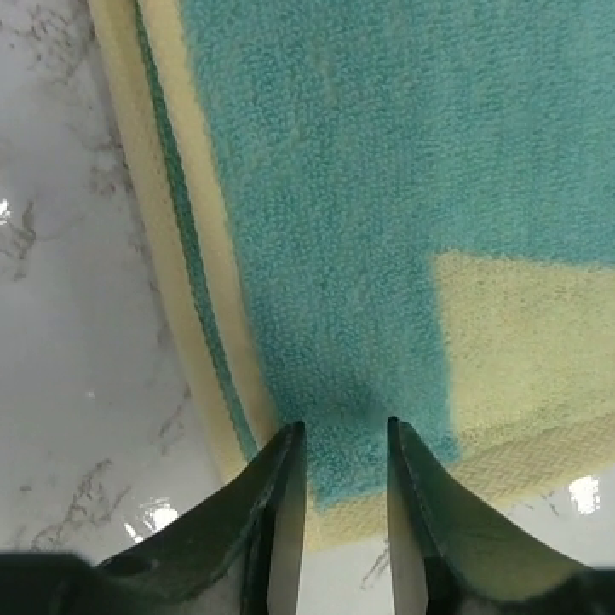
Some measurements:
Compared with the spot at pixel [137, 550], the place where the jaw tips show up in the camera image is higher.
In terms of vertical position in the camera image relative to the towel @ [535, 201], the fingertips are further down.
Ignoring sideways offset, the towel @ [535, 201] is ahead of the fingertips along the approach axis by 1.5 in.
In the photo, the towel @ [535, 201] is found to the right of the gripper.
